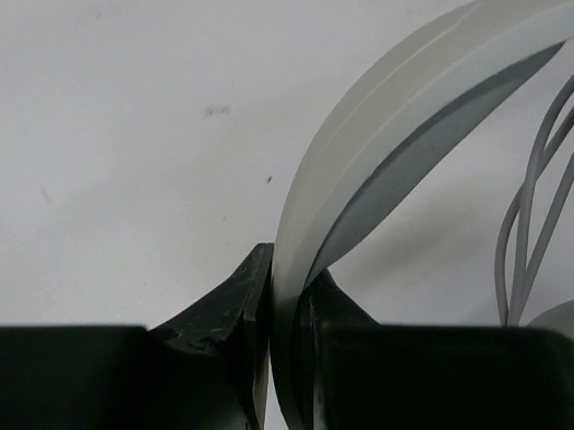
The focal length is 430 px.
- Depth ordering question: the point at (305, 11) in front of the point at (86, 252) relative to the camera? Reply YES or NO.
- NO
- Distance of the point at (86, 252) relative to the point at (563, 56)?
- 0.564 metres
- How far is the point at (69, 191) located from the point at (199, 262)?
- 0.136 metres
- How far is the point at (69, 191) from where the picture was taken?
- 0.393 metres
